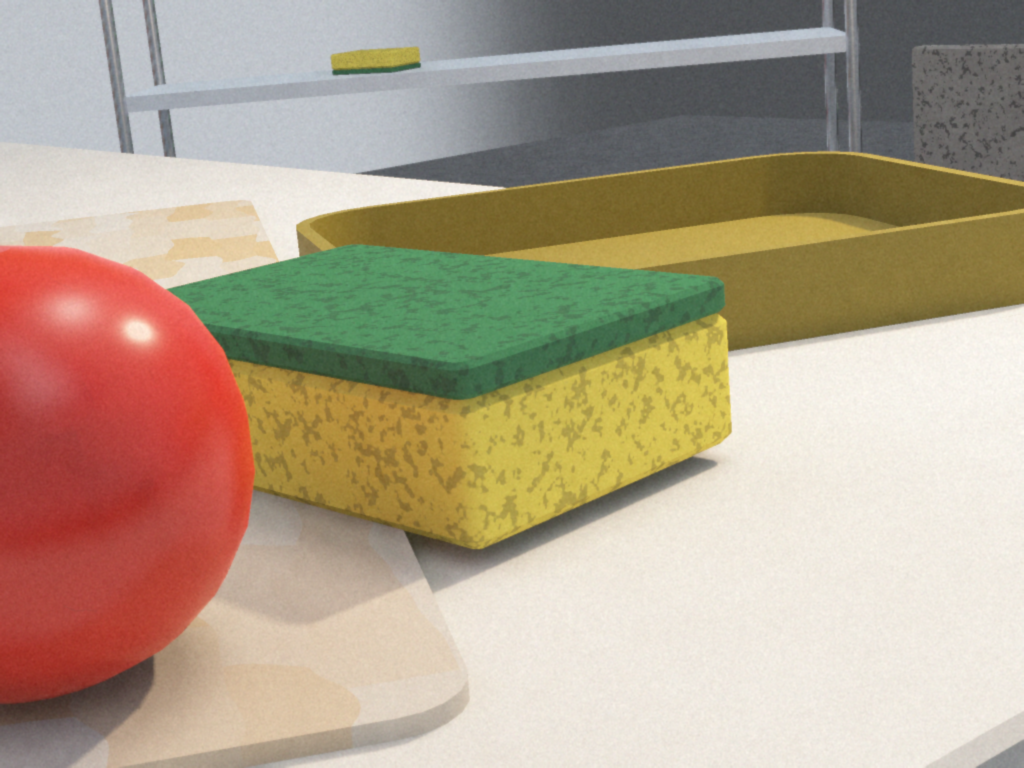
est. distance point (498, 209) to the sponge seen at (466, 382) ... 10.4 in.
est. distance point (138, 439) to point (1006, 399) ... 7.5 in.
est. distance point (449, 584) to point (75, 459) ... 3.0 in.
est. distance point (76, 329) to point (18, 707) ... 2.1 in.
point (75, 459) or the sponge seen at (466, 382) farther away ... The sponge seen at (466, 382).
